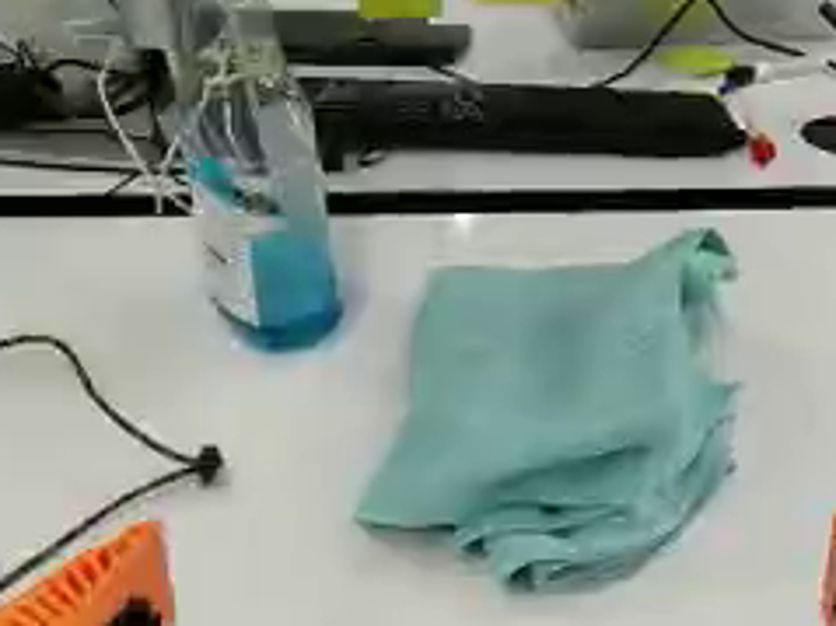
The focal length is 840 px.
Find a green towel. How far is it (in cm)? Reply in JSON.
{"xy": [561, 445], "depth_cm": 34.2}
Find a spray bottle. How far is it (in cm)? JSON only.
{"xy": [250, 131], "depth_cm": 42.1}
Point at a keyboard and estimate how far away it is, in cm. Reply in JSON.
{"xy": [365, 117], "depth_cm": 68.5}
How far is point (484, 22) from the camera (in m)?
1.009
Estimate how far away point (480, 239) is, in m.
0.590
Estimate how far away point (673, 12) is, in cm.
89.2
